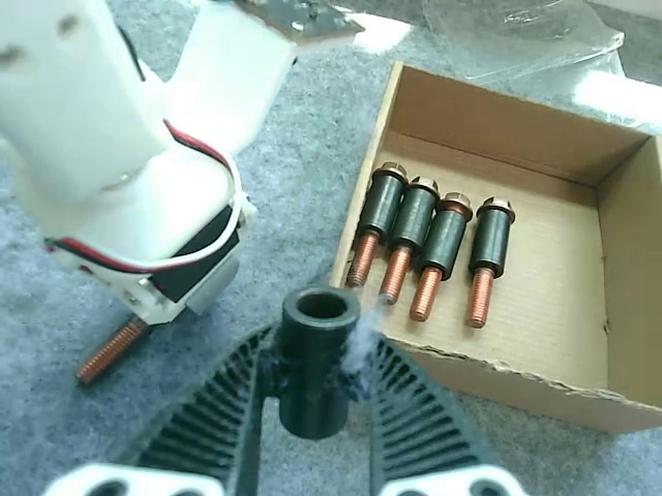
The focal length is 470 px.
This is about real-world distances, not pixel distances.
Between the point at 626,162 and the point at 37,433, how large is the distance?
32.1 centimetres

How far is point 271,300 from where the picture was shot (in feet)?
0.747

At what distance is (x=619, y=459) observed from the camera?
215 mm

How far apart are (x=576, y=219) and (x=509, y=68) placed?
0.129 m

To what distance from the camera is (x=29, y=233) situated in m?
0.226

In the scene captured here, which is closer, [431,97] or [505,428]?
[505,428]

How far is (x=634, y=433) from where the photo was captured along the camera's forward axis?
22.2 cm

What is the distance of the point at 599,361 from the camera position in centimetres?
23.7

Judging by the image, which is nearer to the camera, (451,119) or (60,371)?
(60,371)

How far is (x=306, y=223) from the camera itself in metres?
0.252

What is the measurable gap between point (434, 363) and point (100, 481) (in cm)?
13.9

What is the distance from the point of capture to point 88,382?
19.5cm

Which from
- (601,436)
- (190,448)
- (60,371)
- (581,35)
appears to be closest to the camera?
(190,448)

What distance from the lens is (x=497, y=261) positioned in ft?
0.778

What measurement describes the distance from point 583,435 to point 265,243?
0.179 meters

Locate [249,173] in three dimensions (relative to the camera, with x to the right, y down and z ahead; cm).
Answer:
(-5.3, -4.3, 26.3)

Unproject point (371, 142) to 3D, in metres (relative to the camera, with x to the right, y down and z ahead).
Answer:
(0.014, -0.050, 0.218)
